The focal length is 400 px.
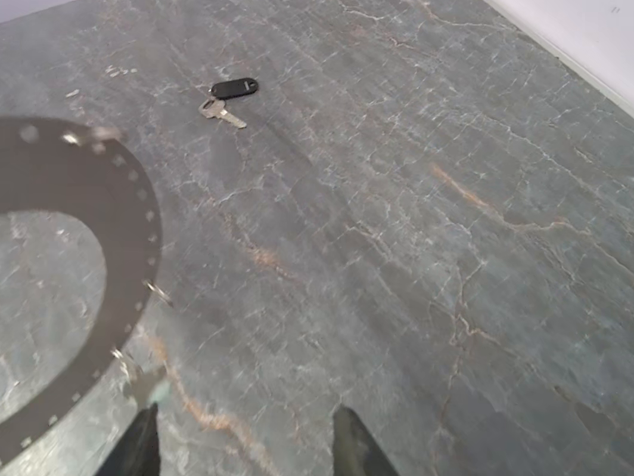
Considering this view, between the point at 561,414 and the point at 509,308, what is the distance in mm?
65

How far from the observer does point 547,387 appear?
297 mm

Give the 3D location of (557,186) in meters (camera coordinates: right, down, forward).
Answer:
(0.194, -0.042, 0.373)

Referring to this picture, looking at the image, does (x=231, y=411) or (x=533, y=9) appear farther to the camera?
(x=533, y=9)

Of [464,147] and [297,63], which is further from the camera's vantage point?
[297,63]

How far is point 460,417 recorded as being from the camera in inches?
11.09

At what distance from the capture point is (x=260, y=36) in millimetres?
438

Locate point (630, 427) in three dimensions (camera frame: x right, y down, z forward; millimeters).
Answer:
(184, 105, 292)

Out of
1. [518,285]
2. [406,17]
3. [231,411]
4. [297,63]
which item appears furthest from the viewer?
[406,17]

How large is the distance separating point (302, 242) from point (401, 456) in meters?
0.146

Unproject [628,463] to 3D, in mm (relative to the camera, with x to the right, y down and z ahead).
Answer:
(176, 121, 283)

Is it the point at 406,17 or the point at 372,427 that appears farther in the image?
the point at 406,17

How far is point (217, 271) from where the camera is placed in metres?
0.306

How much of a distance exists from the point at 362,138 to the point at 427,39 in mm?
158

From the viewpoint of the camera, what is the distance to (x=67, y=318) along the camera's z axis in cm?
27.6

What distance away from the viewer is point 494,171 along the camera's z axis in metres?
0.375

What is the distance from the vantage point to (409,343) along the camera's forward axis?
11.77 inches

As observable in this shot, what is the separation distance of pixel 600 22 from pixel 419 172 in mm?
251

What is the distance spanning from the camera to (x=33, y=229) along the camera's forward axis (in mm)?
304

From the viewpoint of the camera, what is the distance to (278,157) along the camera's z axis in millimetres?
362

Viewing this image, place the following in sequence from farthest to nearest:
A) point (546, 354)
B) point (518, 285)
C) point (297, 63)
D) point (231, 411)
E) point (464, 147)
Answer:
point (297, 63)
point (464, 147)
point (518, 285)
point (546, 354)
point (231, 411)

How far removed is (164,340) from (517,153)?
332 millimetres

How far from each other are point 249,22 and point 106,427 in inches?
16.06
